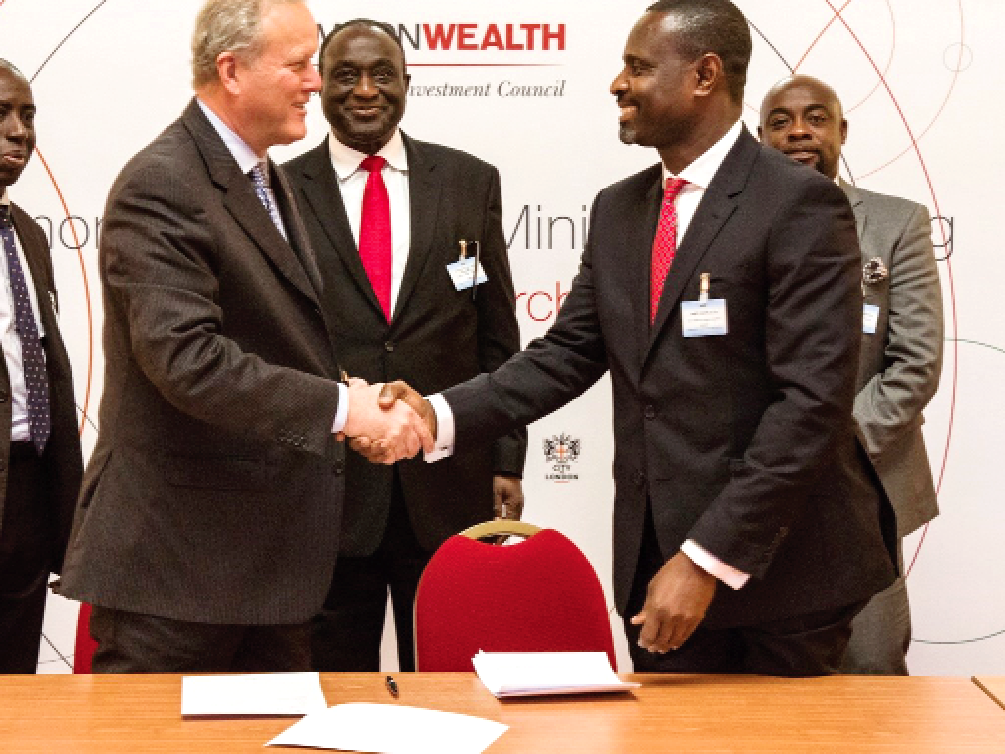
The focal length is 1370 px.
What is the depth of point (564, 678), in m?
2.451
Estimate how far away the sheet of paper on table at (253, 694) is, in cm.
235.7
